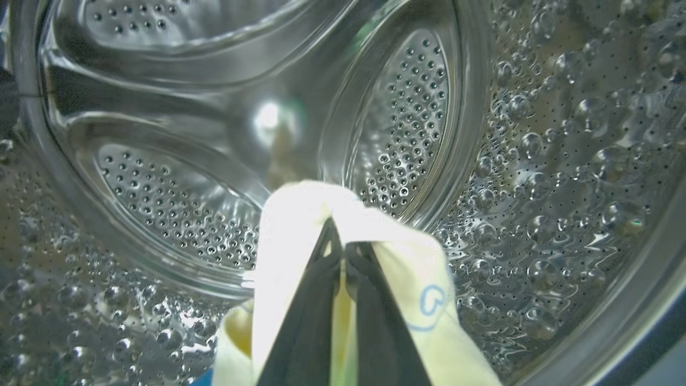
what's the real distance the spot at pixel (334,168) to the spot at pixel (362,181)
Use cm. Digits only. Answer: 4.2
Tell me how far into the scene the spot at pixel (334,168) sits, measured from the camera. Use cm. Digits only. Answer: 32.3
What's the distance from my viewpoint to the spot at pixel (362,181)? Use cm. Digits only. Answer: 34.0
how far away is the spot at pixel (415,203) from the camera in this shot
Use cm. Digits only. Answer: 37.3
